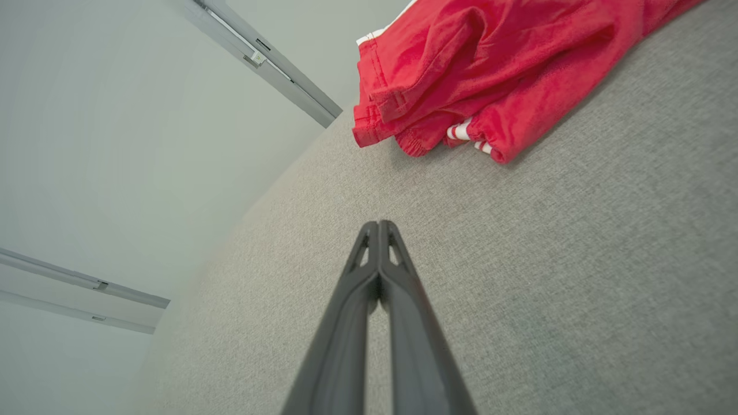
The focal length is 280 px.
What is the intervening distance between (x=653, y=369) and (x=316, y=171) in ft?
1.049

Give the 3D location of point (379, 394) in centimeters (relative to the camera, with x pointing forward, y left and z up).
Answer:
(17.0, -0.7, -11.4)

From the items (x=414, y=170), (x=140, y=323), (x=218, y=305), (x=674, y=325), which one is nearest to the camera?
(x=674, y=325)

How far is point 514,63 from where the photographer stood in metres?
0.163

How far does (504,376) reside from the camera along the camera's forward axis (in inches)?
5.28

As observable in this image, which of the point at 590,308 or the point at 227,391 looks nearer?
the point at 590,308

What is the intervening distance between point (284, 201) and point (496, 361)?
30.7 centimetres

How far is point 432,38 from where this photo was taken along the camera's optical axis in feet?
0.522

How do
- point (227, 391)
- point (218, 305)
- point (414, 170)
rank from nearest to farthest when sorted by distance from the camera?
point (414, 170)
point (227, 391)
point (218, 305)

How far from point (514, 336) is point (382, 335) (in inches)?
3.13

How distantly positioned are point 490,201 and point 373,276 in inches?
4.71

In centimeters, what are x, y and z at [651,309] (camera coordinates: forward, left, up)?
(10.9, -11.4, -4.2)

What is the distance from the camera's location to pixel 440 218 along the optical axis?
189 mm

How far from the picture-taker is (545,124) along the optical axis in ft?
0.521

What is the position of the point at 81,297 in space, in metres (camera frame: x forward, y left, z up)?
(0.903, 0.946, -0.309)

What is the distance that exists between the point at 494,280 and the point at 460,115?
110 millimetres

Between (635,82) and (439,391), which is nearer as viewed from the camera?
(439,391)

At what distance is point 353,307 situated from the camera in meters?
0.069

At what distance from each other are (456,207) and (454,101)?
0.067 meters

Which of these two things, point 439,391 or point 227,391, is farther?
point 227,391

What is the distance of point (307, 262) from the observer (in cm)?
26.9

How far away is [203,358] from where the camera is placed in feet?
1.121

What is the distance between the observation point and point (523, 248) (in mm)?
149
